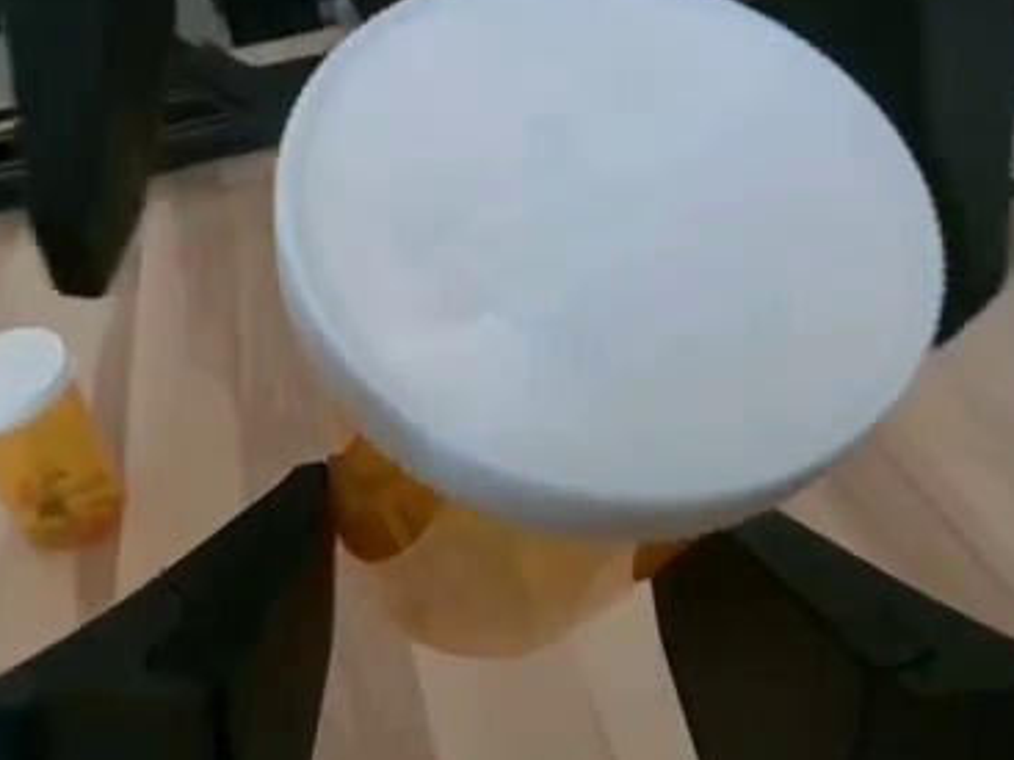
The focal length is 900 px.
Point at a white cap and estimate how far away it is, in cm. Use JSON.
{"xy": [606, 219], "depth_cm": 6.1}
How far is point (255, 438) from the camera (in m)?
0.340
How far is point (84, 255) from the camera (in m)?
0.103
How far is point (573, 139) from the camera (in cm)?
6.4
